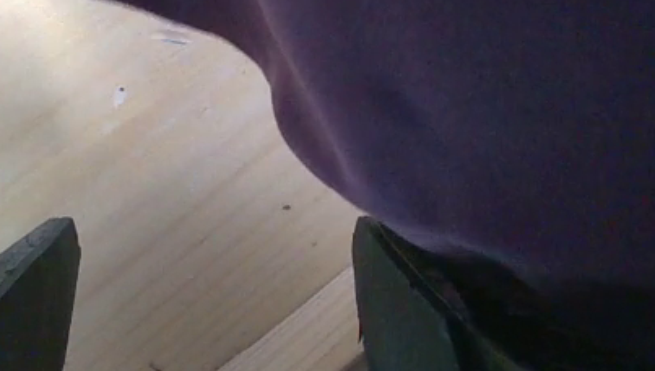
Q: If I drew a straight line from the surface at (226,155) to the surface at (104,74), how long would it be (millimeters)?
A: About 38 mm, straight-line.
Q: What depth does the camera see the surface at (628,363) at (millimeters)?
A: Looks like 81 mm.
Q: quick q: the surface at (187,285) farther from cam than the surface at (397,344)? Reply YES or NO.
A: YES
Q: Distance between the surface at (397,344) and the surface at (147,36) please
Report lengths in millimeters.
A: Approximately 103 mm.
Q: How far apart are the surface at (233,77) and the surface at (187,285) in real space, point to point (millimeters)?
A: They're about 55 mm apart.
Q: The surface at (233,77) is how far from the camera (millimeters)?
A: Estimated at 183 mm.
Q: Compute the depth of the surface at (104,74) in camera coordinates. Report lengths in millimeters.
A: Maybe 170 mm.
